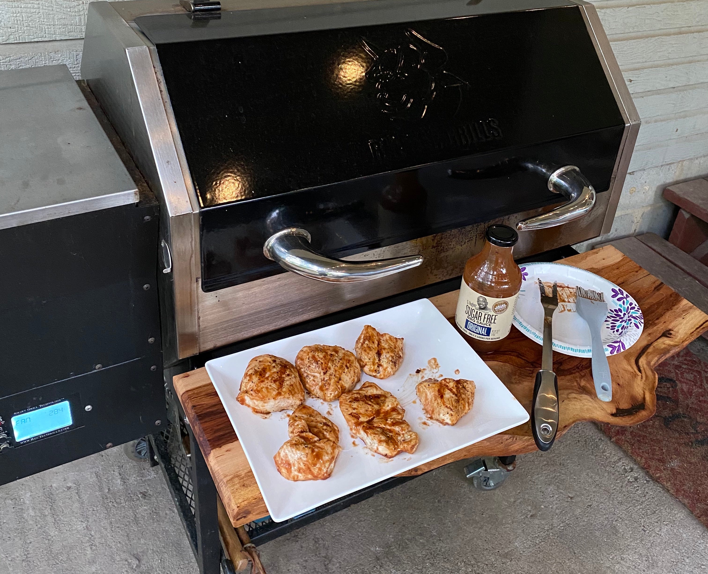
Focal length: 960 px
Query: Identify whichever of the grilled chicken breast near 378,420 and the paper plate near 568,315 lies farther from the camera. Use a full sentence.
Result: Comparing the paper plate near 568,315 and the grilled chicken breast near 378,420, the more distant object is the paper plate.
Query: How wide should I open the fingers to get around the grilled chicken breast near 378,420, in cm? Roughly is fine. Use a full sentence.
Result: The grilled chicken breast near 378,420 measures 7 cm across.
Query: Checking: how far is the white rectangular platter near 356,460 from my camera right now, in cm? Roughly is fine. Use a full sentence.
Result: The white rectangular platter near 356,460 has a depth from the camera of 118 cm.
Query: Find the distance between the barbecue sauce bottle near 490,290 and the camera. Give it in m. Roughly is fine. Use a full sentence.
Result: Measured from the camera, the barbecue sauce bottle near 490,290 is 1.32 m away.
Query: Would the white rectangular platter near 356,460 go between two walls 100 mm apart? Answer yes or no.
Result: No
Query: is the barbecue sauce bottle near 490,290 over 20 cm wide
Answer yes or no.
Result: No
